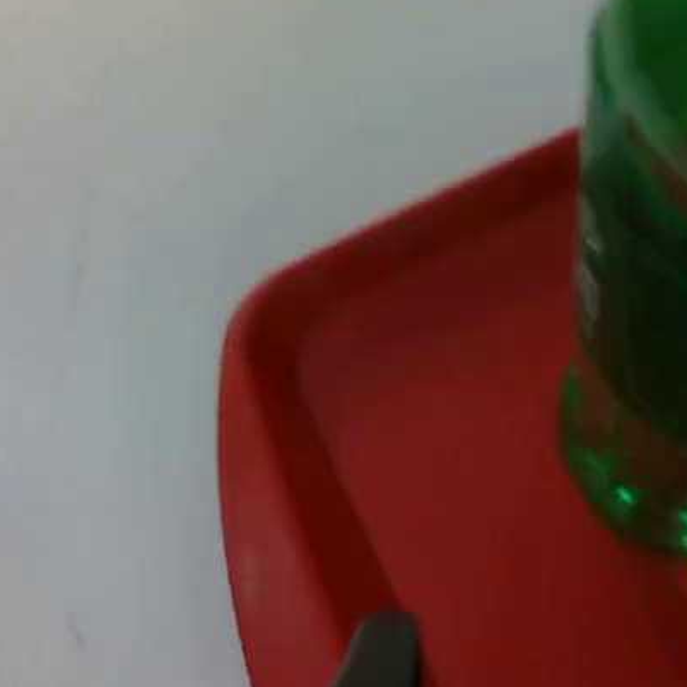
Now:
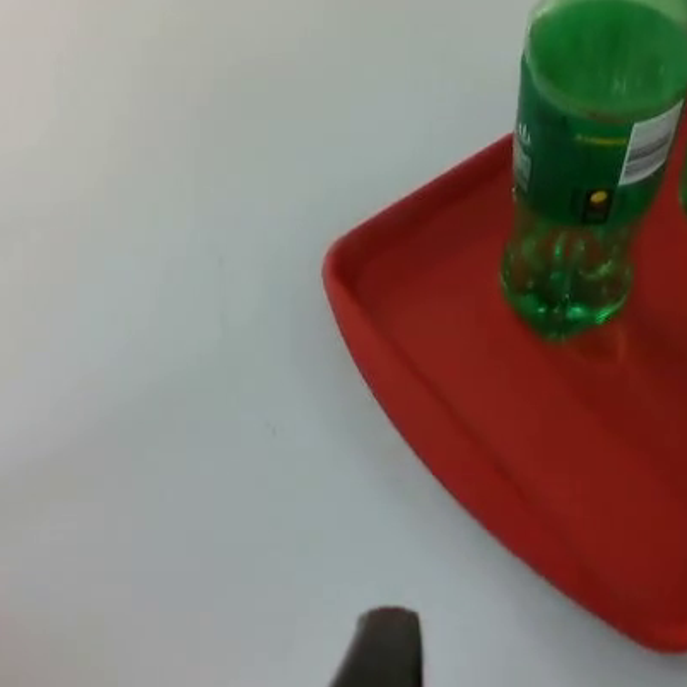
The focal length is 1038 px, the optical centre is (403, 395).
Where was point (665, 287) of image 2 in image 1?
out of view
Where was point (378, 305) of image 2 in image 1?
[323, 410]
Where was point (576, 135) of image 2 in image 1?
out of view
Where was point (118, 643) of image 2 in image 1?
out of view
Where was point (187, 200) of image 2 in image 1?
[40, 142]
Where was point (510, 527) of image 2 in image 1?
out of view
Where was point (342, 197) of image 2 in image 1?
[310, 169]
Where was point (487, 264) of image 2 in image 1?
[552, 351]
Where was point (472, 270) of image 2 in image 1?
[519, 362]
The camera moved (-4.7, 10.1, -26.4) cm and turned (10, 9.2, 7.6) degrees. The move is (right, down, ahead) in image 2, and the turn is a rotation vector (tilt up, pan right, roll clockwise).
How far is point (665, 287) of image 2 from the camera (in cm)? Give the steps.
Same point in image 1: out of view, so can't triangulate
Estimated depth ~ 52.3 cm
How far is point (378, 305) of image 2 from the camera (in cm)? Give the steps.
Same point in image 1: (323, 410)
Lens distortion: small
Corrected for the turn = (323, 410) rotated by (-10, -9.2, -7.6) degrees = (164, 619)
Disparity in y = 619 - 305 = 314 px
Pixels from centre = 619 - 395 = 224 px
Depth = (focal length * move down - pixels from centre * move ahead) / disparity = (1038 * 10.1 - 224 * (-26.4)) / 314 = (10483.8 - (-5913.6)) / 314 = 16397.4 / 314 = 52.2 cm
